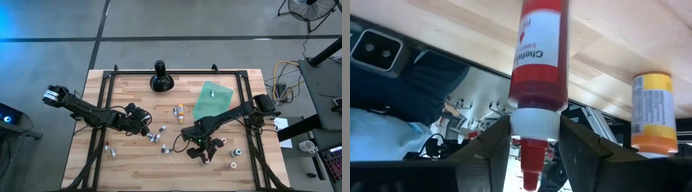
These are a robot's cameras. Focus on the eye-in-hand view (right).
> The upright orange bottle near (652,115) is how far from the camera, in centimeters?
16.2 cm.
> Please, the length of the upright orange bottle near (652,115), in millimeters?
80 mm.
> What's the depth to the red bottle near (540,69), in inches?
3.7 in.
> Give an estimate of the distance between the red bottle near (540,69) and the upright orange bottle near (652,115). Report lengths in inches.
5.4 in.
